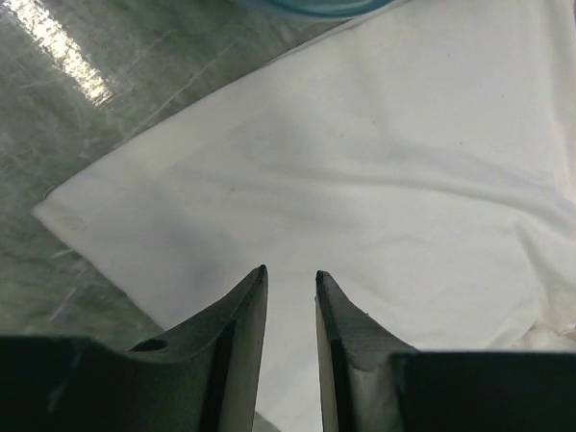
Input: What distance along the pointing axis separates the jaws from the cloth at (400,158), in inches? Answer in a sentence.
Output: Along where the gripper points, the separation between its tips and the cloth at (400,158) is 6 in.
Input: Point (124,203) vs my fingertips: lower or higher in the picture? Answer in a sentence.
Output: In the picture, point (124,203) appears higher than the fingertips.
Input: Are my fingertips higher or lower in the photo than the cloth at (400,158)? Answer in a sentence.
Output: The fingertips are lower in the photo.
